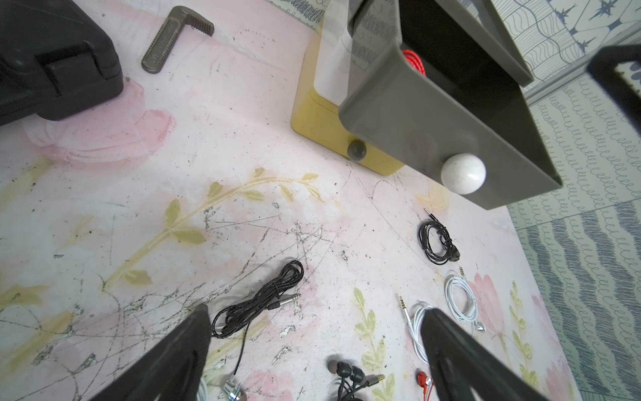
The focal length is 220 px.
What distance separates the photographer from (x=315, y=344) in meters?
0.243

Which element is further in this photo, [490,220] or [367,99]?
[490,220]

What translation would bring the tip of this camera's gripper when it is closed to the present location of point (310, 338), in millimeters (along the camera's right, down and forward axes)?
(-6, 94, 147)

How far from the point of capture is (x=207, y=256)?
0.731 feet

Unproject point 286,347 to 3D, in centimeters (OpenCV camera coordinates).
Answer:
(-3.0, 14.5, 22.8)

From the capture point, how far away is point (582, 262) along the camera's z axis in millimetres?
541

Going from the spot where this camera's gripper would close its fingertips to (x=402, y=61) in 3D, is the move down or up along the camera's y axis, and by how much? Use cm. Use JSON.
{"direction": "up", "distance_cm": 12.0}

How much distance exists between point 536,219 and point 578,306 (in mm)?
207

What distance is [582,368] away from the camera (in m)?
0.515

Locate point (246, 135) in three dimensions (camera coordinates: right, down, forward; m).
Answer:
(-0.092, -0.074, 0.296)

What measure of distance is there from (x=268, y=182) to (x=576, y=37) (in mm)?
814

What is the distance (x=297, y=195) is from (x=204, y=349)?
21.8cm

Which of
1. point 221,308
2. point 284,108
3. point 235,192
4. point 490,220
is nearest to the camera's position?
point 221,308

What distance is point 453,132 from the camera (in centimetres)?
15.6

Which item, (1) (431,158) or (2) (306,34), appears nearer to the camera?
(1) (431,158)

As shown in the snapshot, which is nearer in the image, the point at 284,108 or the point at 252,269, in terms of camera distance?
the point at 252,269

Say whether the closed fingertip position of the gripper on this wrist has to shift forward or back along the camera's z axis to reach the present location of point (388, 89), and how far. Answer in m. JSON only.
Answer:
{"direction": "forward", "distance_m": 0.042}

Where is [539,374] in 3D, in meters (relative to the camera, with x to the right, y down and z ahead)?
(0.417, 0.312, 0.419)

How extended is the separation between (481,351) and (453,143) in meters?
0.134

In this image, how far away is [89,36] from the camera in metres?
0.182

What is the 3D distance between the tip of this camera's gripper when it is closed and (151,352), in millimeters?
58

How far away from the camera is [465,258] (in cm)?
43.9

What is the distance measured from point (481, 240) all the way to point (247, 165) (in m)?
0.515

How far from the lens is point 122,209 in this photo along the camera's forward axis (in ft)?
0.667

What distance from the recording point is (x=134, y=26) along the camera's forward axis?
27.3 cm

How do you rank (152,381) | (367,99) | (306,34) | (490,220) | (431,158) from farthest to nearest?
1. (490,220)
2. (306,34)
3. (431,158)
4. (367,99)
5. (152,381)

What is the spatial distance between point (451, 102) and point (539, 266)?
73.9 cm
